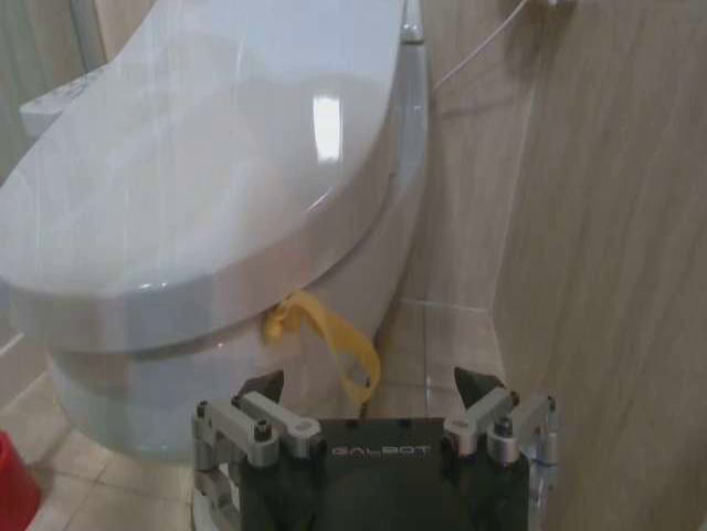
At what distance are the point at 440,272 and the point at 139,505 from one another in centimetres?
71.9

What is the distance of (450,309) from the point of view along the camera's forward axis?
93.0cm

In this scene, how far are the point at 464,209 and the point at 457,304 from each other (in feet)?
0.637

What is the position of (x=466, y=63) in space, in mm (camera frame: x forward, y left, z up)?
(730, -226, 322)

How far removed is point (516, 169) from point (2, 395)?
3.770ft

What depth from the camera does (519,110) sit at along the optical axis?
742 millimetres

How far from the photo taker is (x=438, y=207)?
0.843 metres

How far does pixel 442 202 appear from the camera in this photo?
0.837 metres

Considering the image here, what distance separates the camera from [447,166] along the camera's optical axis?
806 mm

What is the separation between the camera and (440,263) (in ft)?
2.931

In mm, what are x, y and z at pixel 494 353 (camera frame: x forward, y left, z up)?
(841, -325, -141)

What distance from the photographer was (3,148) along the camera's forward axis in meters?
0.775

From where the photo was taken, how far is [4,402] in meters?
0.746

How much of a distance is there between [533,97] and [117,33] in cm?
96.8

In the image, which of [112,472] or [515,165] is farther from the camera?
[515,165]

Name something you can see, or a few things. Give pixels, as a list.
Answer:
- yellow strap (330, 337)
- lid (221, 166)
